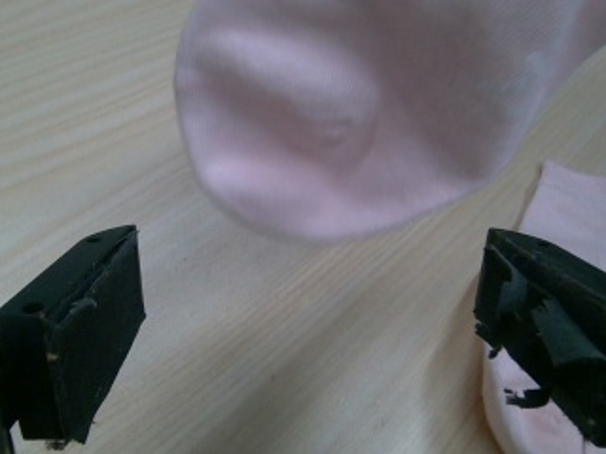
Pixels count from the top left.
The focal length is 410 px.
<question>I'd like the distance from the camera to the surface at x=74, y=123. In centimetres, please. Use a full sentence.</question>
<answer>The surface at x=74, y=123 sits 17 cm from the camera.</answer>
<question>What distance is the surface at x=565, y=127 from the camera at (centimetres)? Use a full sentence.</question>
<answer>The depth of the surface at x=565, y=127 is 26 cm.</answer>
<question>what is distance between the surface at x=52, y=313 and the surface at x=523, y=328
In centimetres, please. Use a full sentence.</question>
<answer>From the surface at x=52, y=313 to the surface at x=523, y=328 it is 8 cm.</answer>
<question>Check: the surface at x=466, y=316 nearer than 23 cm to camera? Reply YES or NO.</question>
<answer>YES</answer>
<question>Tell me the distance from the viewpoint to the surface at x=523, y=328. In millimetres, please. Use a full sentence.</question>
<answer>The z-distance from the camera to the surface at x=523, y=328 is 83 mm.</answer>
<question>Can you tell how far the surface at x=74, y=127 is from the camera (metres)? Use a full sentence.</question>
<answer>The distance between the lens and the surface at x=74, y=127 is 0.17 m.</answer>
